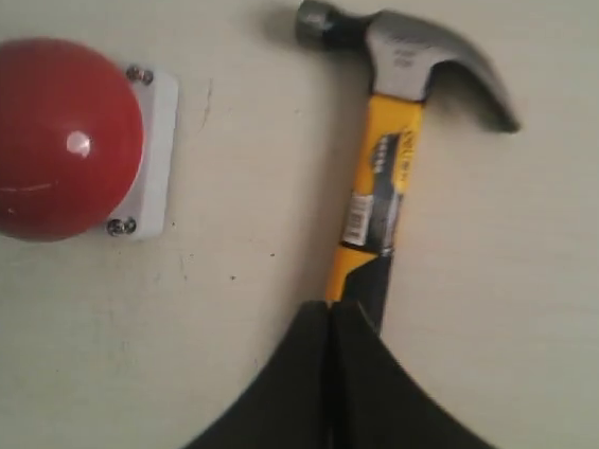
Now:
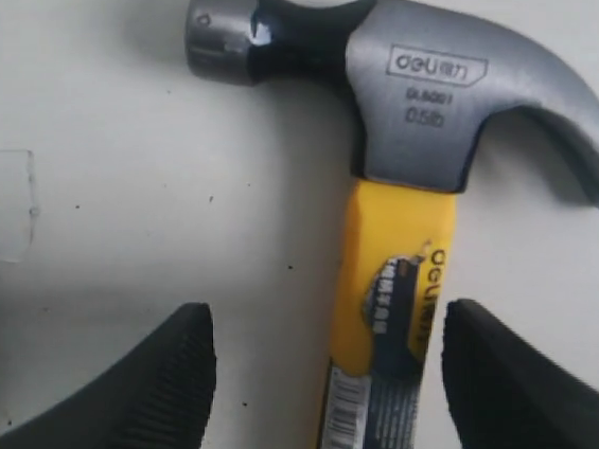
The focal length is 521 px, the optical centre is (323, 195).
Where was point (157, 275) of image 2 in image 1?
[263, 150]
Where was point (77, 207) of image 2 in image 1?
[230, 109]
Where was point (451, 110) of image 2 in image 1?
[415, 60]
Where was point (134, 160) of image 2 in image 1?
[261, 88]
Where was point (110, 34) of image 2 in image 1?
[261, 25]
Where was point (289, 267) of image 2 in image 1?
[334, 154]
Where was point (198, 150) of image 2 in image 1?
[295, 86]
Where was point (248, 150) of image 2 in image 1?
[320, 88]
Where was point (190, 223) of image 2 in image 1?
[285, 124]
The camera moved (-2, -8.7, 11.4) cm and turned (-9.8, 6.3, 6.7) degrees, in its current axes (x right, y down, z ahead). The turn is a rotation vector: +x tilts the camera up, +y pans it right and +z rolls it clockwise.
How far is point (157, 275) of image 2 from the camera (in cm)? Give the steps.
Match in image 1: (263, 150)
Lens distortion: small
Corrected for the turn = (263, 150) rotated by (9.8, -6.3, -6.7) degrees = (191, 67)
Parallax in y = 67 - 275 = -208 px
Pixels from centre = 67 - 195 = -128 px
Depth = (focal length * move down - pixels from centre * move ahead) / parallax = (521 * (-8.7) - (-128) * 11.4) / (-208) = (-4532.7 - (-1459.2)) / (-208) = -3073.5 / (-208) = 14.8 cm
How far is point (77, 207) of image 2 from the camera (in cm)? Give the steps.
Match in image 1: (230, 109)
Lens distortion: small
Corrected for the turn = (230, 109) rotated by (9.8, -6.3, -6.7) degrees = (148, 26)
Parallax in y = 26 - 207 = -181 px
Pixels from centre = 26 - 195 = -169 px
Depth = (focal length * move down - pixels from centre * move ahead) / parallax = (521 * (-8.7) - (-169) * 11.4) / (-181) = (-4532.7 - (-1926.6)) / (-181) = -2606.1 / (-181) = 14.4 cm
